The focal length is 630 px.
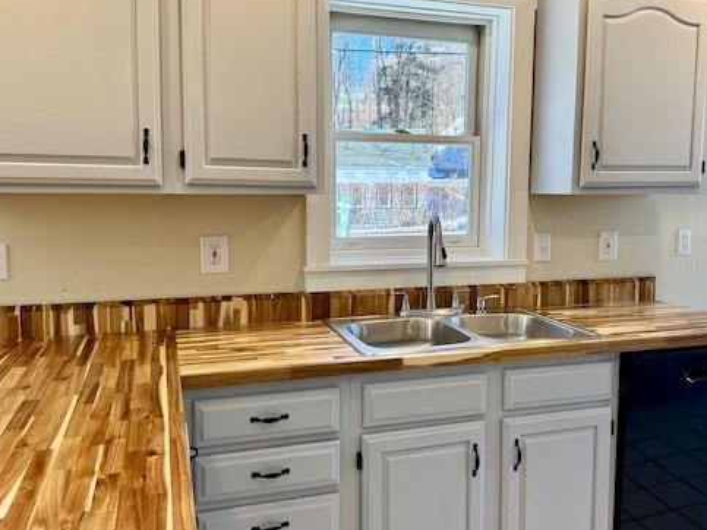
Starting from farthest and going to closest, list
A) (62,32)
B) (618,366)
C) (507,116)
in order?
(507,116)
(618,366)
(62,32)

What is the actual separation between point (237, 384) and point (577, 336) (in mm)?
1129

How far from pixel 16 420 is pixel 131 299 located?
89 cm

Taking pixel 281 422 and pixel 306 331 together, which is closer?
pixel 281 422

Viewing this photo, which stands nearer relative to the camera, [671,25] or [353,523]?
[353,523]

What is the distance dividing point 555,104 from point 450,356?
1092 millimetres

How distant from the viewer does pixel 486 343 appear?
6.40 ft

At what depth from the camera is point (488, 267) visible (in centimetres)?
249

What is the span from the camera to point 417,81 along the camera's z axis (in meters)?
2.51

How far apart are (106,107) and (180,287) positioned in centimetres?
68

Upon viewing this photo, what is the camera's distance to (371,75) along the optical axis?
2.44m

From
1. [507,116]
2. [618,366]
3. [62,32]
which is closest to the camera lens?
[62,32]

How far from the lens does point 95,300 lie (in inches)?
84.1

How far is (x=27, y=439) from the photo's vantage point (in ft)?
3.93

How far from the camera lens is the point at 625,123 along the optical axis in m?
2.24

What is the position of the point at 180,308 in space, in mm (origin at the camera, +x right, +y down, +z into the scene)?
(-583, 145, 2183)

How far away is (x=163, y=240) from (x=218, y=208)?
0.21 meters

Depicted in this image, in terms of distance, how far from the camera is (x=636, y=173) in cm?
228

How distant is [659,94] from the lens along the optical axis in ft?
7.39

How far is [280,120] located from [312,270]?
1.94 ft

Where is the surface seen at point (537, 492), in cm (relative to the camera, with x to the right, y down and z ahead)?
(60, 74, 204)

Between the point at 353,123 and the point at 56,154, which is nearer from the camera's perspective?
the point at 56,154

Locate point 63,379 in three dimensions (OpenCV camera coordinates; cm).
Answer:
(-70, 28, 159)
